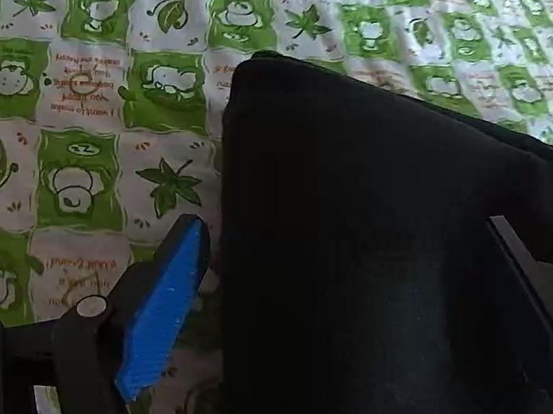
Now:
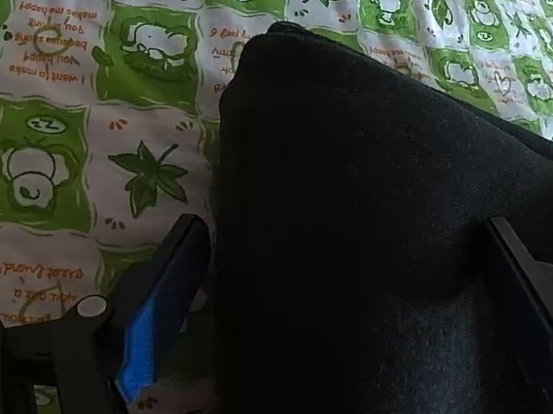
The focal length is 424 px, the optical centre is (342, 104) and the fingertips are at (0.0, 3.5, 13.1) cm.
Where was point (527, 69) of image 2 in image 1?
[512, 75]
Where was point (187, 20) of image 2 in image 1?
[195, 61]
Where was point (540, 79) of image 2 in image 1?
[526, 83]
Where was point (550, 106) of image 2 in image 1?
[537, 107]
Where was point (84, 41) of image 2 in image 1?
[111, 82]
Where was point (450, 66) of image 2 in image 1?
[433, 80]
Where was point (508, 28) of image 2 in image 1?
[490, 41]
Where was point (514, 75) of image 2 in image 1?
[498, 83]
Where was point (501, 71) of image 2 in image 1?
[484, 80]
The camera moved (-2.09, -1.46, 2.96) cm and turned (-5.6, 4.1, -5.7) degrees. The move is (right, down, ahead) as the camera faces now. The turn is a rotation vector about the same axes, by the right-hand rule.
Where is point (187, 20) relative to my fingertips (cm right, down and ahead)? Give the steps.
Same point in image 1: (195, 61)
Lens distortion: small
Corrected for the turn = (195, 61) rotated by (5.6, -4.1, 5.7) degrees = (165, 0)
Parallax in x = 165 - 187 = -22 px
Pixels from centre = 165 - 342 = -177 px
Depth = (focal length · move right - pixels from centre · move ahead) / parallax = (424 · (-2.09) - (-177) · 2.96) / (-22) = (-886.16 - (-523.92)) / (-22) = -362.24 / (-22) = 16.5 cm
Right of the camera ≈ -6.4 cm
Down from the camera ≈ -3.5 cm
Offset = (right, down, depth) - fingertips = (-6.4, -3.5, 16.5) - (0.0, 3.5, 13.1) = (-6.4, -7.0, 3.4) cm
Between the fingers? no
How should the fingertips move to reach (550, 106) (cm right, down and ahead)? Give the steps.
Same point in image 1: (537, 107)
Lens distortion: too large to triangulate
Depth ≈ 25.3 cm
Right of the camera ≈ 13.5 cm
Down from the camera ≈ 0.2 cm
Offset = (right, down, depth) - fingertips = (13.5, 0.2, 25.3) - (0.0, 3.5, 13.1) = (13.5, -3.3, 12.2) cm
Between the fingers? no
